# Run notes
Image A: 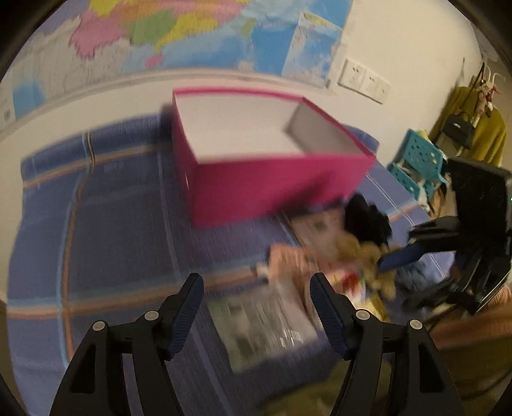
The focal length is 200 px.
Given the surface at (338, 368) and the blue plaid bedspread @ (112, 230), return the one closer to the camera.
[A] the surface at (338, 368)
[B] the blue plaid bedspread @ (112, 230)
A
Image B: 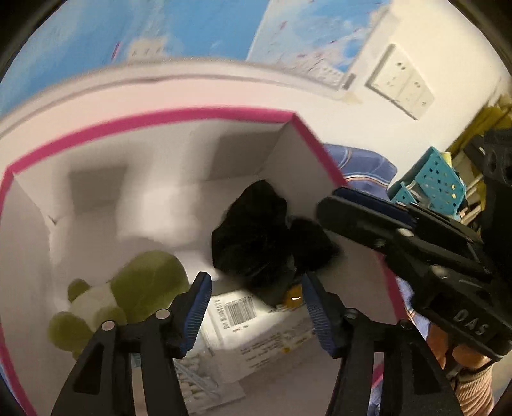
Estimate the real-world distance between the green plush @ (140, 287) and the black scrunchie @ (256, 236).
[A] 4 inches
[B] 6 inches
A
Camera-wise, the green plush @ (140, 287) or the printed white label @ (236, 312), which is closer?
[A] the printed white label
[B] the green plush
B
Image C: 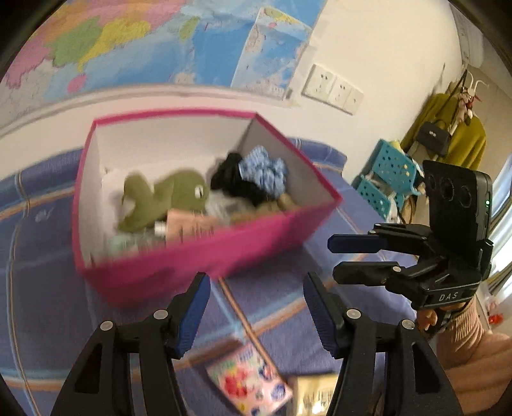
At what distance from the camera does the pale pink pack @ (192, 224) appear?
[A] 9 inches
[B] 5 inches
A
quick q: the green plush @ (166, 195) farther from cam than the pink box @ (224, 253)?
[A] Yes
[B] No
A
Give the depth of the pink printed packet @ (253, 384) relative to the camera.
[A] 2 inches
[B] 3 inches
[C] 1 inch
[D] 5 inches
D
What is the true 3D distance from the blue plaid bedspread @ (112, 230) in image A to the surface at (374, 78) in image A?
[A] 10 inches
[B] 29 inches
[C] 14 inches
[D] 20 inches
B
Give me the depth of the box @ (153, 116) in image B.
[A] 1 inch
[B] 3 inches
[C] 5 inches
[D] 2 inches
C
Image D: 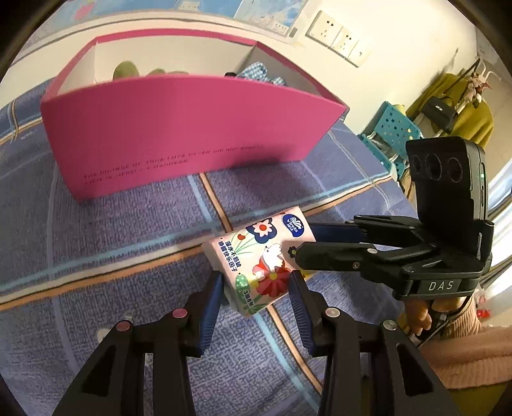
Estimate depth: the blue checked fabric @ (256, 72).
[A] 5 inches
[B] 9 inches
B
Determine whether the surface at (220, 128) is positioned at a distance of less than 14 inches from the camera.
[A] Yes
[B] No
A
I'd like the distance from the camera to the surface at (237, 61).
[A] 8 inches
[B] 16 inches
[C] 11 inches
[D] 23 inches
C
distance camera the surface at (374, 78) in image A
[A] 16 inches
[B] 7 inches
A
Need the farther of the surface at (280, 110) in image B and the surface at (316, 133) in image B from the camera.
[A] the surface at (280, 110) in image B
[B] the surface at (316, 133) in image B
B
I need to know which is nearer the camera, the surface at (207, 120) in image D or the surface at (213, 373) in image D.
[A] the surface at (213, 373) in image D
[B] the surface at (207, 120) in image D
A
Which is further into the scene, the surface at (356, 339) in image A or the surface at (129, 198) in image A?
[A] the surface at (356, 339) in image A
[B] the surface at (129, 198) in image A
B
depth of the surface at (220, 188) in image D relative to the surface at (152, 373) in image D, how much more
4 inches
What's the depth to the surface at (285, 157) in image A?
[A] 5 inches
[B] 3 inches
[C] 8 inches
C
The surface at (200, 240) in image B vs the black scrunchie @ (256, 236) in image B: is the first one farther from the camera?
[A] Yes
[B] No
A
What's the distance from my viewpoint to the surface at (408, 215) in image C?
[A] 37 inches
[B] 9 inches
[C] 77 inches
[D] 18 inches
A
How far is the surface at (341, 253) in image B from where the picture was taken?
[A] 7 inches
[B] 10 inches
A
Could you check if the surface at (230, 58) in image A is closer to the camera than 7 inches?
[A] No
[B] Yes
A
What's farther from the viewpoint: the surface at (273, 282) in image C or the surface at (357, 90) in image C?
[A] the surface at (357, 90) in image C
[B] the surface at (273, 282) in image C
A
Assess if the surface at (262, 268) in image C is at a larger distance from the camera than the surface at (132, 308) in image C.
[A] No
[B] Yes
B
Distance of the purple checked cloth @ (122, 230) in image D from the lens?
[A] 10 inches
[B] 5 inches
B
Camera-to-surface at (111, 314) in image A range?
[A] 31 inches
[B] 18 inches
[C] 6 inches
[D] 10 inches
C
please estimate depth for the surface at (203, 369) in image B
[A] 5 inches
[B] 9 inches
A
